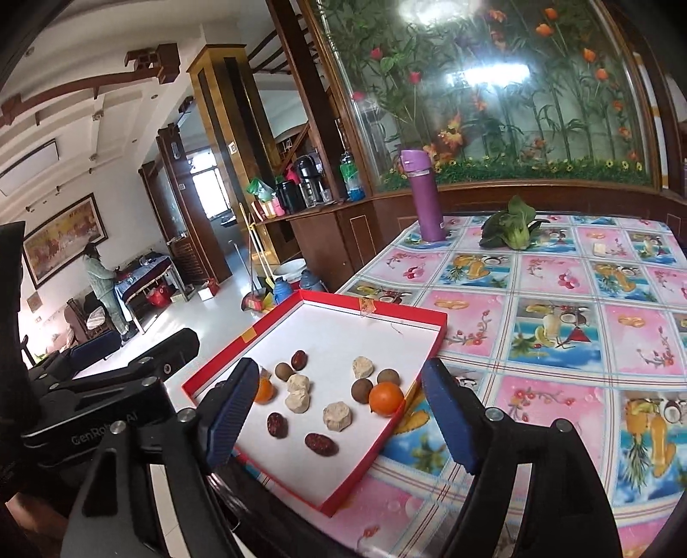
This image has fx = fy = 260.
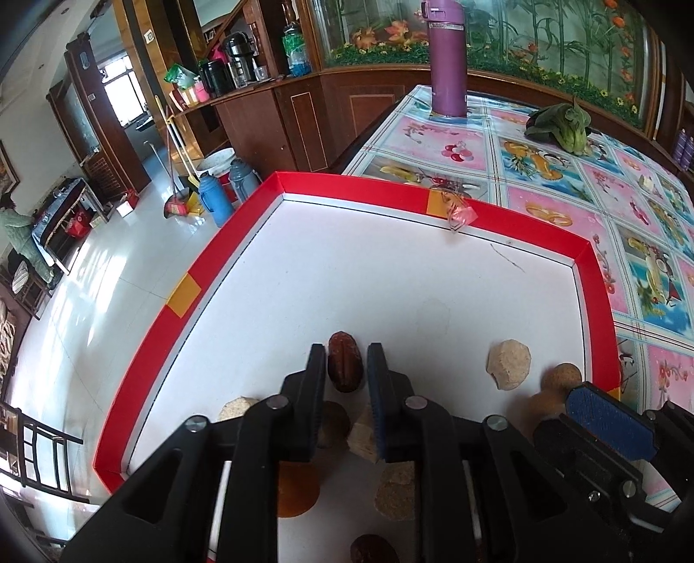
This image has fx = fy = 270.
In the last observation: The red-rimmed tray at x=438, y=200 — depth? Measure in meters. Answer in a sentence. The red-rimmed tray at x=438, y=200 is at a depth of 0.170 metres.
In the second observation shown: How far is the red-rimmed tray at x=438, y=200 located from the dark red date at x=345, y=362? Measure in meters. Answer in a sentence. Measured point to point, the red-rimmed tray at x=438, y=200 and the dark red date at x=345, y=362 are 0.125 metres apart.
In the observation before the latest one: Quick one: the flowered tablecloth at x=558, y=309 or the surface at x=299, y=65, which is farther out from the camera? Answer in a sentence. Of the pair the surface at x=299, y=65 and the flowered tablecloth at x=558, y=309, the one farther out is the surface at x=299, y=65.
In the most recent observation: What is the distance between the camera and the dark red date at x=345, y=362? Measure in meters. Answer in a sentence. The depth at the dark red date at x=345, y=362 is 0.119 metres.
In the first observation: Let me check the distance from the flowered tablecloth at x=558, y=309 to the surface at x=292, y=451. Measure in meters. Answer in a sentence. As the crow flies, the flowered tablecloth at x=558, y=309 to the surface at x=292, y=451 is 0.368 metres.
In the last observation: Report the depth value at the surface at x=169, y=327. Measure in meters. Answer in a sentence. The depth at the surface at x=169, y=327 is 0.137 metres.
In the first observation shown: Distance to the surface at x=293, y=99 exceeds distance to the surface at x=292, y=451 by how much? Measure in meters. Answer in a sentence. The surface at x=293, y=99 sits deeper in the scene than the surface at x=292, y=451, by 3.903 metres.
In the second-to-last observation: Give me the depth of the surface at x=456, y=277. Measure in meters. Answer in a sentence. The surface at x=456, y=277 lies at roughly 0.426 metres from the camera.
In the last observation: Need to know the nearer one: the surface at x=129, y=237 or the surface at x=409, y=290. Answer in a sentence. Comparing the surface at x=129, y=237 and the surface at x=409, y=290, the smaller distance from the camera belongs to the surface at x=409, y=290.
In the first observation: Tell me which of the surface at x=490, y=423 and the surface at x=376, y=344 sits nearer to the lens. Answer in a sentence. Looking at the surface at x=490, y=423 and the surface at x=376, y=344, the camera sits closer to the surface at x=490, y=423.
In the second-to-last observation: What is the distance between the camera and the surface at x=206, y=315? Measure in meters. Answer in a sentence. The depth of the surface at x=206, y=315 is 2.619 metres.
